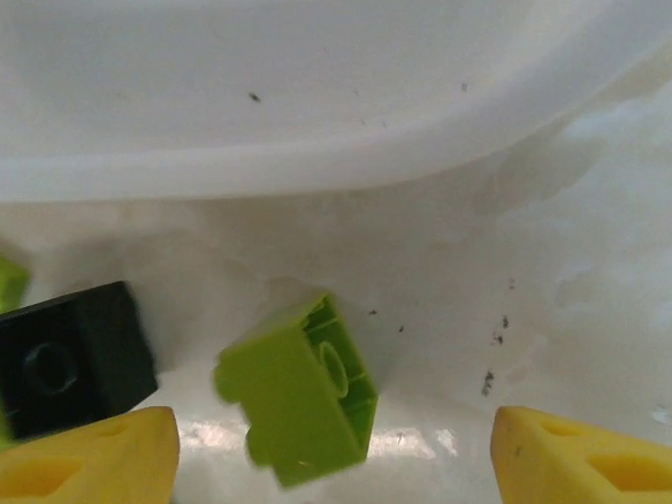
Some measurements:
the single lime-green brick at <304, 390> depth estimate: 9 cm
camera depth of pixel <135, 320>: 12 cm
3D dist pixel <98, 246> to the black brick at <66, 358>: 3 cm
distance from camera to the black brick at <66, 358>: 11 cm
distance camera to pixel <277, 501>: 13 cm
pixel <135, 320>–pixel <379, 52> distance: 9 cm
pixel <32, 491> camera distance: 7 cm
